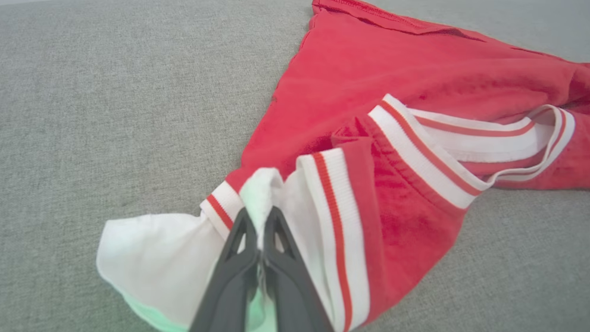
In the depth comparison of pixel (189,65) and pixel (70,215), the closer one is pixel (70,215).
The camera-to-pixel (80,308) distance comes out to 11.8 cm.
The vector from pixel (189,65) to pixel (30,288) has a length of 17.1 cm.
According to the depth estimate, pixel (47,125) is 16.7 cm from the camera.
